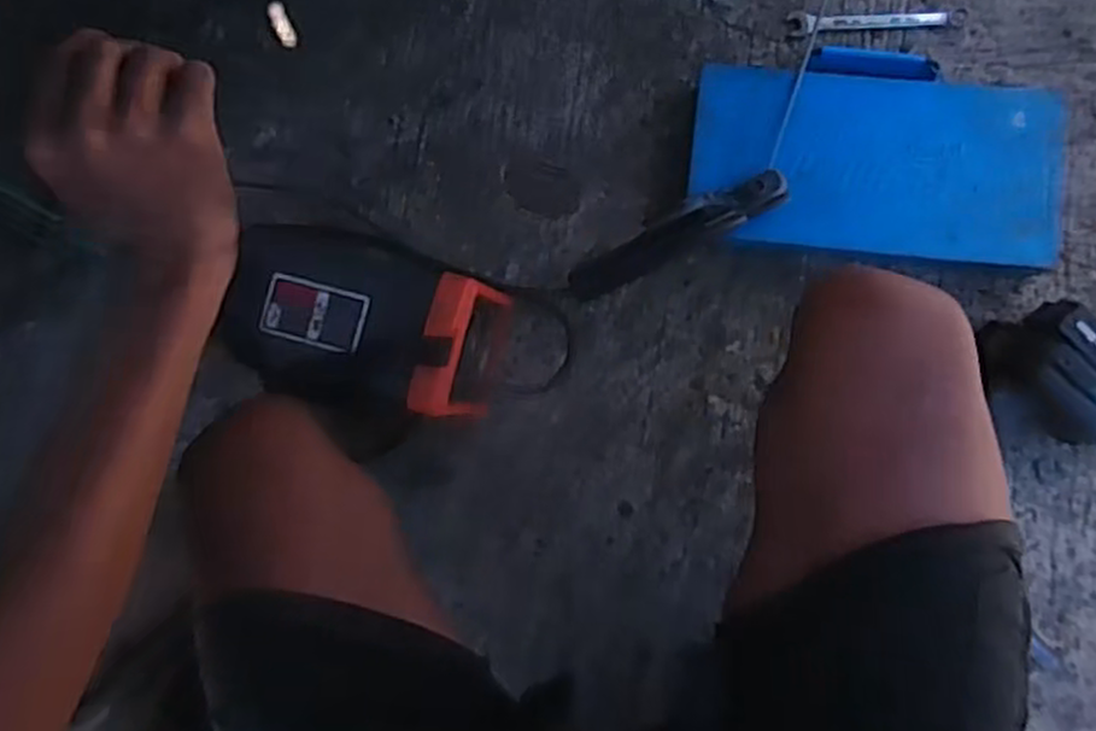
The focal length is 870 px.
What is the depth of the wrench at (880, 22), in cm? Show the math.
Edges: (787, 27), (954, 22)
Real size parallel to the image plane ≈ 15.2 cm
Apparent size = sqrt((954 - 787)^2 + (27 - 22)^2) = 167 px
Distance from the camera = focal length * real size / apparent size = 870 * 15.2 / 167 = 79.2 cm
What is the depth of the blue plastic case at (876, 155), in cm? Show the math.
Edges: (690, 152), (1064, 181)
Real size parallel to the image plane ≈ 32.5 cm
Apparent size = sqrt((1064 - 690)^2 + (181 - 152)^2) = 375 px
Distance from the camera = focal length * real size / apparent size = 870 * 32.5 / 375 = 75.4 cm
